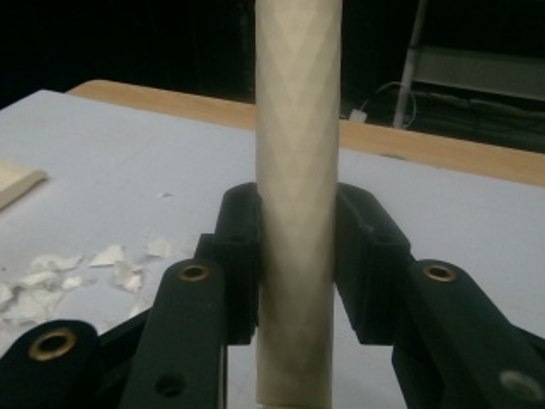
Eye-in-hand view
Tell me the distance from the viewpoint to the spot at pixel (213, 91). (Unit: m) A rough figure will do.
About 1.76 metres.
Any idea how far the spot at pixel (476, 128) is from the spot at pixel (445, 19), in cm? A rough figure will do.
About 55 centimetres.
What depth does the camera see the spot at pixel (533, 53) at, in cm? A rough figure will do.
About 132 centimetres.
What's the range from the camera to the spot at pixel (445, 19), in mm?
About 1377 millimetres.
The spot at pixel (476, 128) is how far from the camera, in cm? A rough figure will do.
About 170 centimetres.
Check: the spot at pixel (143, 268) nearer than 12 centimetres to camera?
No.
